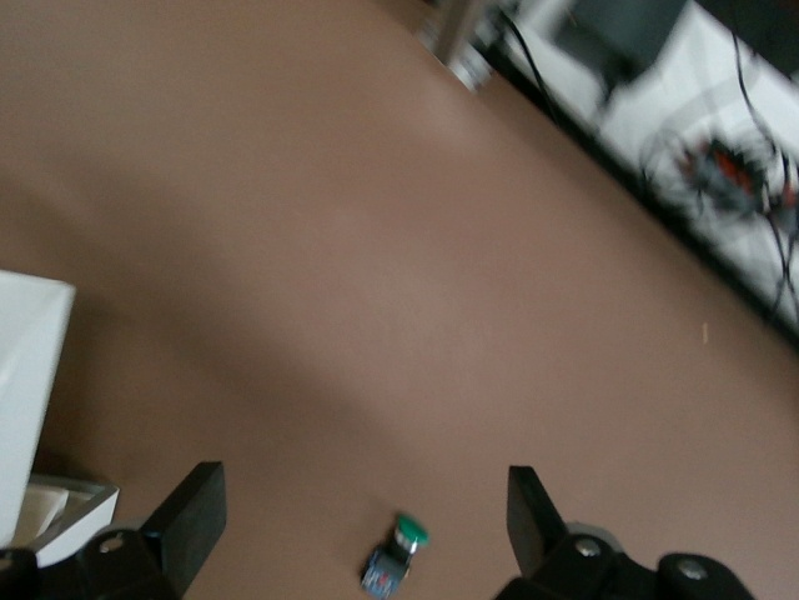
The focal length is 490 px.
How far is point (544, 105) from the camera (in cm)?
55.2
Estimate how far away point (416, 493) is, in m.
0.52
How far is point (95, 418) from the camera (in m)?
0.48
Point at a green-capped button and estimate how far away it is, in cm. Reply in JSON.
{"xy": [396, 553], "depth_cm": 49.4}
